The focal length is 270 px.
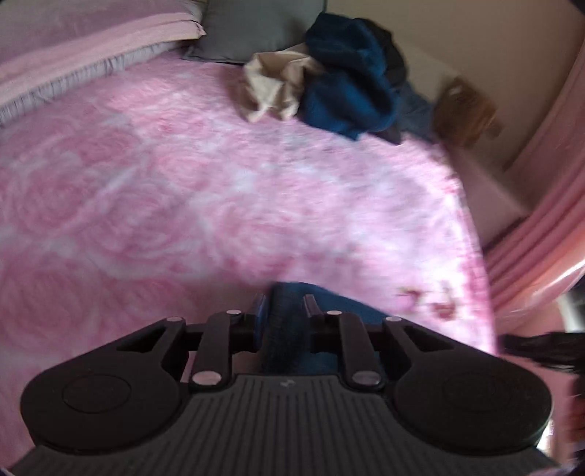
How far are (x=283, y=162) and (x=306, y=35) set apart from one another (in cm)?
44.7

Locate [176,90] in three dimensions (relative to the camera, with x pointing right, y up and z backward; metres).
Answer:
(-0.236, 0.316, -0.490)

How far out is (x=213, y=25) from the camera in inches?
24.31

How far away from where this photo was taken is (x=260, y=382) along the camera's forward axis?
0.199 ft

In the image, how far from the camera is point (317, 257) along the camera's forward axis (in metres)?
0.294

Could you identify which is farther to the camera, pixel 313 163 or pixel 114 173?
pixel 313 163

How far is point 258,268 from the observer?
0.272 metres

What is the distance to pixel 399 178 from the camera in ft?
1.581

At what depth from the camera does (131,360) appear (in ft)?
0.201

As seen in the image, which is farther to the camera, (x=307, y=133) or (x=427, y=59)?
(x=427, y=59)

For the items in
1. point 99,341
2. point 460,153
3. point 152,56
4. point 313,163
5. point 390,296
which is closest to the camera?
point 99,341

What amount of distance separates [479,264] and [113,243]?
1.673 ft

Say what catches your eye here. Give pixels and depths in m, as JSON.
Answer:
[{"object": "dark blue garment", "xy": [283, 329], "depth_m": 0.178}, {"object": "pink blanket", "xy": [182, 182], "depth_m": 0.326}]

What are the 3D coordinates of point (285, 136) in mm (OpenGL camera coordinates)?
(-1, 185, -469)

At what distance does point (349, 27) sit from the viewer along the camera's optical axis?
527mm

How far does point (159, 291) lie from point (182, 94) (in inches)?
17.65

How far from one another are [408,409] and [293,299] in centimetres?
14.8

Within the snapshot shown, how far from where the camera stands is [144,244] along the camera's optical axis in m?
0.254
